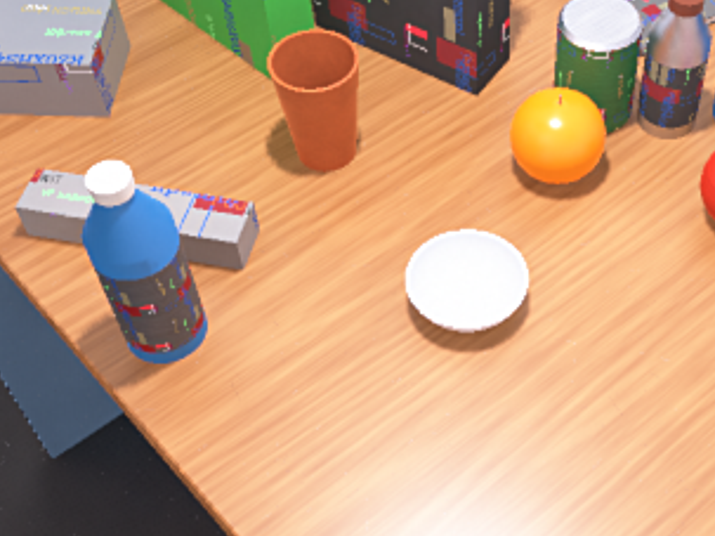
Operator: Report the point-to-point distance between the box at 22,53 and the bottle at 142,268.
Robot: Roughly 13.0 inches.
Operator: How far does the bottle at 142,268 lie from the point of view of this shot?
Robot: 34.1 inches.
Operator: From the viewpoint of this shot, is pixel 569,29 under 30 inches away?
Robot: Nope.
